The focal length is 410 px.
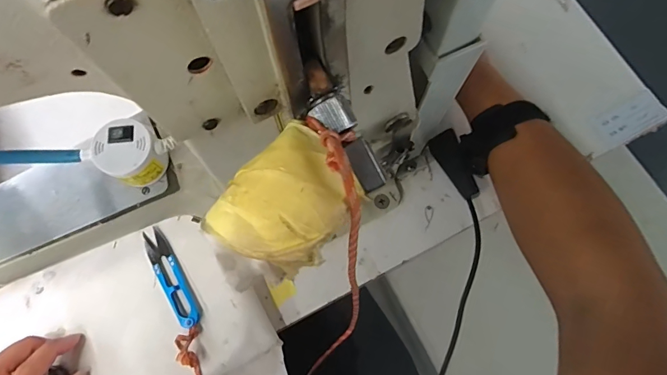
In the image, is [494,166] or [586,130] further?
[586,130]

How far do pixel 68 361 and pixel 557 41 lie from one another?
2.027ft

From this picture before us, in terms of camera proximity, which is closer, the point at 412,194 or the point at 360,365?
the point at 412,194

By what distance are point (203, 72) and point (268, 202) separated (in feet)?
0.158

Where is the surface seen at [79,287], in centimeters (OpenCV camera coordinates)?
(-24.5, 9.7, 39.1)

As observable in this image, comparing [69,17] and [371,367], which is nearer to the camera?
[69,17]

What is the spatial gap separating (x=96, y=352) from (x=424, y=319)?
0.411 metres

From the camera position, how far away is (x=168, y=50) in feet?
0.388

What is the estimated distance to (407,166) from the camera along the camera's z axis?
43.4 centimetres

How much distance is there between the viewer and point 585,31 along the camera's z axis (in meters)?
0.471

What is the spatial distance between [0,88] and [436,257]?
54.9cm

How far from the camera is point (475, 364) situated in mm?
576

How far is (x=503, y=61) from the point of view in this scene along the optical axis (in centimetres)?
47.5

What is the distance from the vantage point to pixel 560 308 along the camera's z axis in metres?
0.304

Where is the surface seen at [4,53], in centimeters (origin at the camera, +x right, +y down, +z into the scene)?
(-8.7, -3.5, 10.8)

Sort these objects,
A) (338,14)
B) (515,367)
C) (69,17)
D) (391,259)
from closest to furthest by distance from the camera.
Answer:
(69,17)
(338,14)
(391,259)
(515,367)

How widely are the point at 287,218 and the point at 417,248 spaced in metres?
0.296

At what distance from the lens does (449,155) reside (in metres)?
0.416

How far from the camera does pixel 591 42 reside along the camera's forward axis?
46.7cm

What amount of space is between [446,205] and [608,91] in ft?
0.740

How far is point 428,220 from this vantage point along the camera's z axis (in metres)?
0.419

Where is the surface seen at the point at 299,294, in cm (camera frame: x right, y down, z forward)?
(-3.4, 10.6, 40.5)

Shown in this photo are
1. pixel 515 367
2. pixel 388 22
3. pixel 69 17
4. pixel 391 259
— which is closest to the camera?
pixel 69 17
